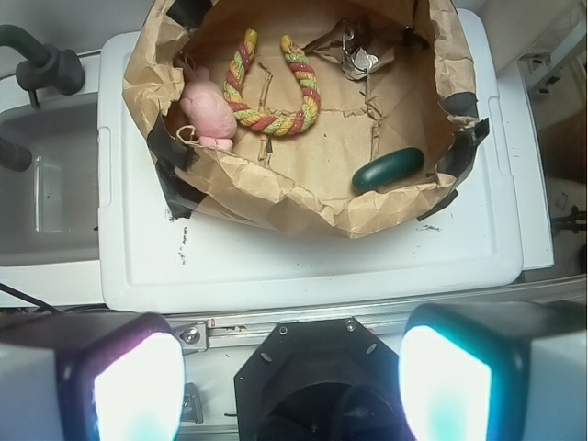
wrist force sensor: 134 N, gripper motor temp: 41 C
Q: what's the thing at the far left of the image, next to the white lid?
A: a grey sink with a tap
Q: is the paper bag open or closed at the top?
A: The paper bag is open, with its contents visible.
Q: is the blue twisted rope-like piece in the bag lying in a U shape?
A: It's in a U shape, but it's red and yellow-green, not blue.
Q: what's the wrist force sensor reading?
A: The wrist force sensor reads 134 N.
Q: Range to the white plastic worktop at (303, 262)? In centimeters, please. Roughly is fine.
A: 30 cm
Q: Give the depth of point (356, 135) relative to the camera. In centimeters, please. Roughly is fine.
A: 30 cm
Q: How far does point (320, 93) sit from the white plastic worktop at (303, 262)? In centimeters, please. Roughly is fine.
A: 17 cm
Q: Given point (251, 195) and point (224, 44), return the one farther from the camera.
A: point (224, 44)
